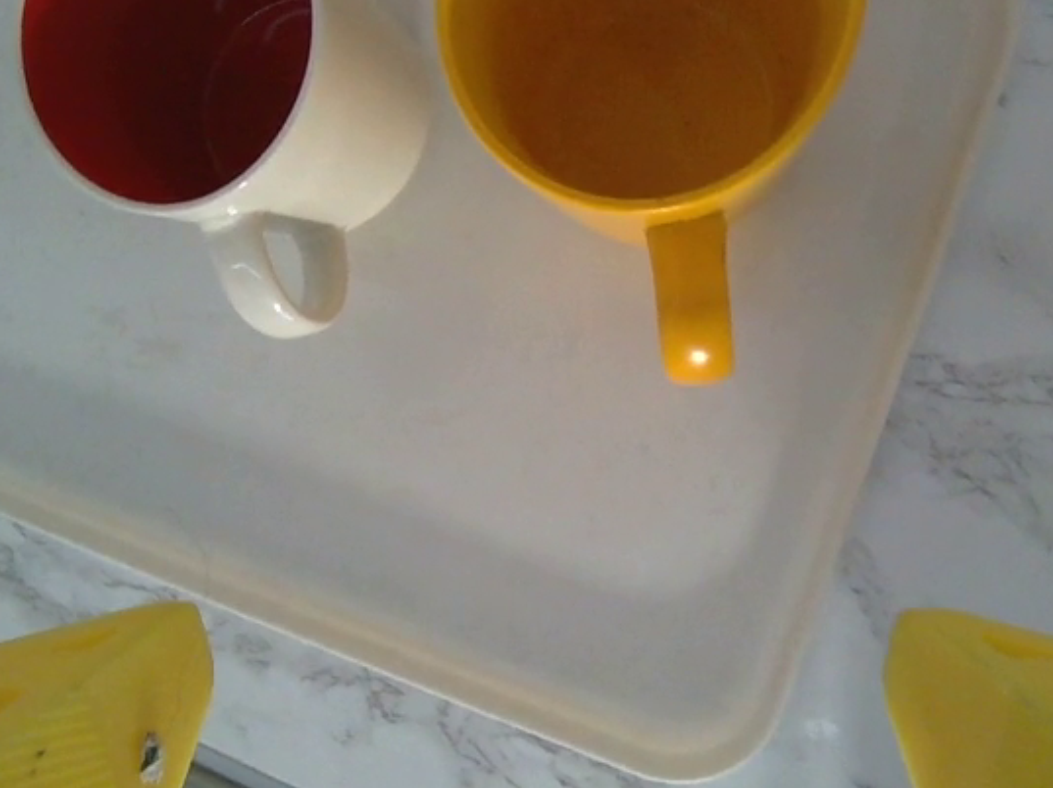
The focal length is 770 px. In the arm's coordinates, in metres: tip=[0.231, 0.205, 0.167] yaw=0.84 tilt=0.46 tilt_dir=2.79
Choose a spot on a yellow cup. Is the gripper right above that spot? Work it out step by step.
Yellow cup: at (651, 38)
Where the gripper would land: (637, 459)
Gap right in the picture ≈ 0.004 m
Gap up in the picture ≈ 0.127 m
Picture right, in the arm's axes = (cos(yaw), sin(yaw)) = (cos(0.84), sin(0.84)) = (0.667, 0.745)
Picture up, in the arm's axes = (-sin(yaw), cos(yaw)) = (-0.745, 0.667)
Move = gap right · picture right + gap up · picture up = 0.004 · (0.667, 0.745) + 0.127 · (-0.745, 0.667) = (-0.092, 0.088) m
Goal = tip + move = (0.231, 0.205) + (-0.092, 0.088) = (0.139, 0.293) m
Distance to move = √((-0.092)² + 0.088²) = 0.127 m
Lined up (within 0.02 m)? 0.127 ≥ 0.02, so no
